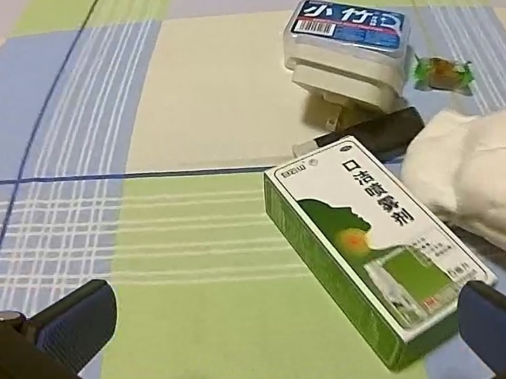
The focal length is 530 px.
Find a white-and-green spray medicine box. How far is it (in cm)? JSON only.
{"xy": [389, 262], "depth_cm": 22.2}
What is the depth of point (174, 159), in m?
0.308
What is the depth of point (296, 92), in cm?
35.0
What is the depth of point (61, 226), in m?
0.272
